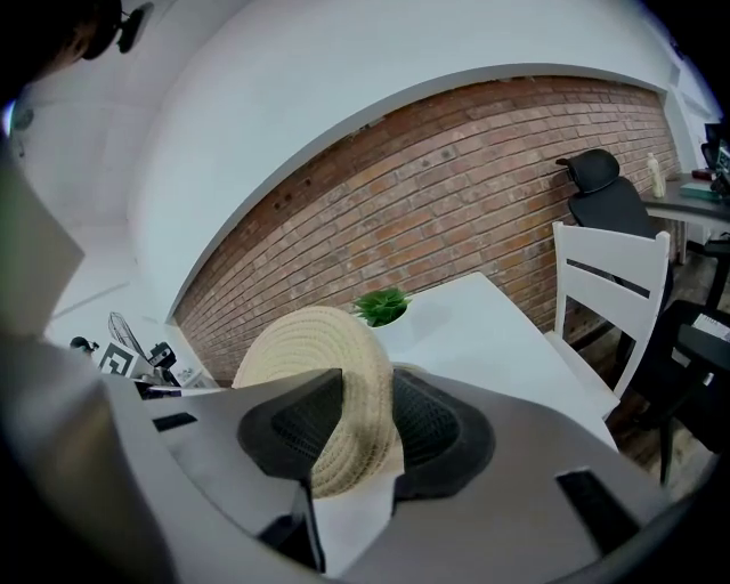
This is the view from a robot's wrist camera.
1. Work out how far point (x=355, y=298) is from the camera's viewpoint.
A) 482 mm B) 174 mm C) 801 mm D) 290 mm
C
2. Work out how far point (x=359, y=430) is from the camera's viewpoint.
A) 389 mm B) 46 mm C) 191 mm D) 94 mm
D
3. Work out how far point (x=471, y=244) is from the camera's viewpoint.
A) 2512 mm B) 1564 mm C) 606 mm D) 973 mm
C
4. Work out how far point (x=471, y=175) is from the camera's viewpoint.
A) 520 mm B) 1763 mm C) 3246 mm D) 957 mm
A
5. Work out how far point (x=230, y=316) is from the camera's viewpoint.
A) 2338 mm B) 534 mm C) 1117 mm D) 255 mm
C
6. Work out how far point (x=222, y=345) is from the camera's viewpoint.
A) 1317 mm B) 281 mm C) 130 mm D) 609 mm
A
